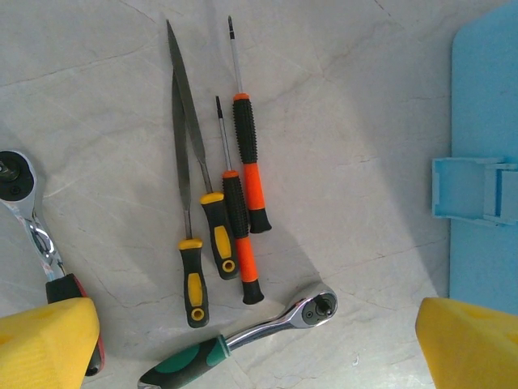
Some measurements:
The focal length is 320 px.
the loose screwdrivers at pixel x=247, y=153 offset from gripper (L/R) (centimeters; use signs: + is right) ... -0.5
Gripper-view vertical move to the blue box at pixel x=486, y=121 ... up
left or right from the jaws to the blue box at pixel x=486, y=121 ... right
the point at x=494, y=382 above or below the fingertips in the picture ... below
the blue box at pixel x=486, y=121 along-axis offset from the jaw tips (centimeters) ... 15.5
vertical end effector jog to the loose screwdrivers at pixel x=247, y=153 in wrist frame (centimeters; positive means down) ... -0.3
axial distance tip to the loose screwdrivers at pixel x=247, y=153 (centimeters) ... 13.8
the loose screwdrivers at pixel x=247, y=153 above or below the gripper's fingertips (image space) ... above
